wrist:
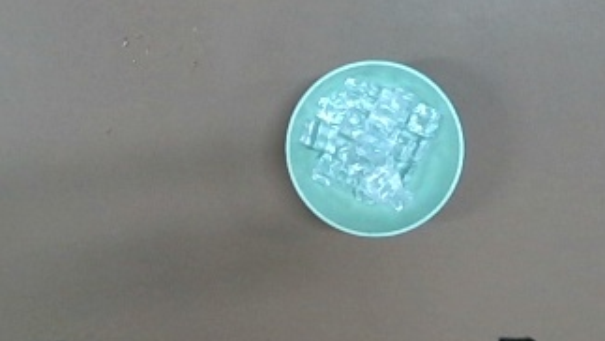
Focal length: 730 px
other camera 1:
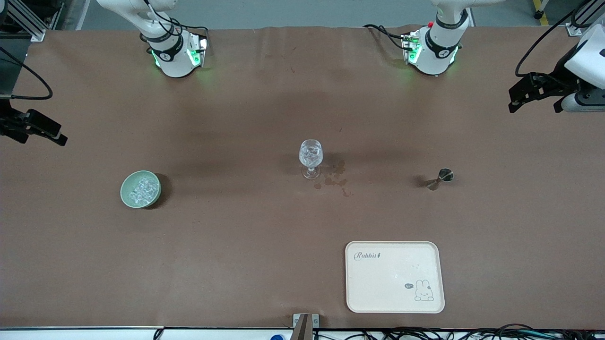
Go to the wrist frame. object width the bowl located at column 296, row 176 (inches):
5
